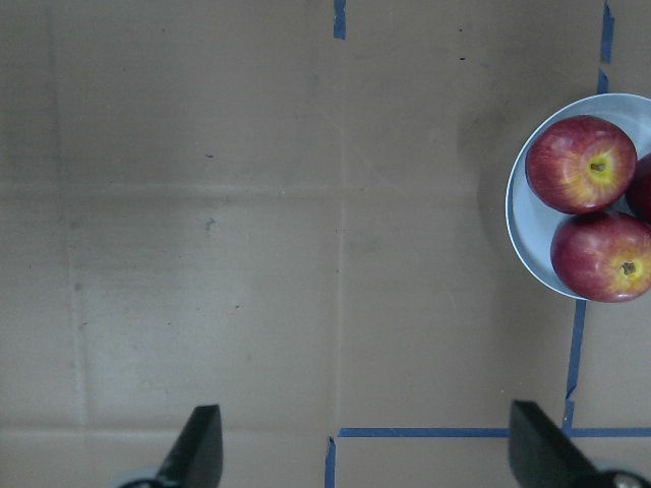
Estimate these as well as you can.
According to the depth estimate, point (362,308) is 18 in from the camera.
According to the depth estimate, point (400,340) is 18 in from the camera.
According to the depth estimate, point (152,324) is 18 in from the camera.
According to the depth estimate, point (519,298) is 18 in from the camera.
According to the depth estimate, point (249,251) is 17 in from the camera.
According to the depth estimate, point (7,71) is 16 in from the camera.
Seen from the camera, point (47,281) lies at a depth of 17 in.
